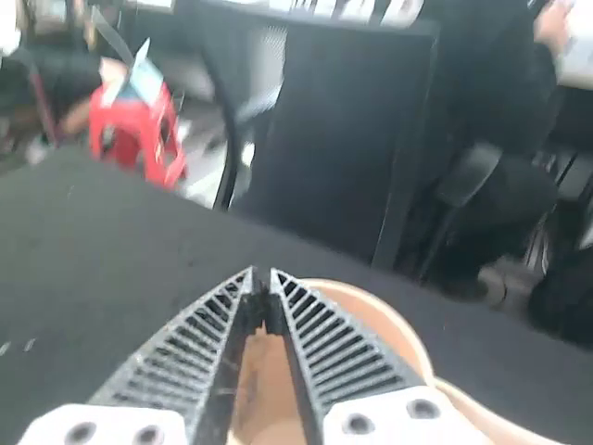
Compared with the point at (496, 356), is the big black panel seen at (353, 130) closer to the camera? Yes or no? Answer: no
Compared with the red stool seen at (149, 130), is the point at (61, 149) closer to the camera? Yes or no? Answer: yes
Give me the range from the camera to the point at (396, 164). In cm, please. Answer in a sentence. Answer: The camera is separated from the point at (396, 164) by 54.8 cm.
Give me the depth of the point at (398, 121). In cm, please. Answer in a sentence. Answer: The point at (398, 121) appears at a camera distance of 52.0 cm.
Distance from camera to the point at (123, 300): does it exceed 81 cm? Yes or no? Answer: no
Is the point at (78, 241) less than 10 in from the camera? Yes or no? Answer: no
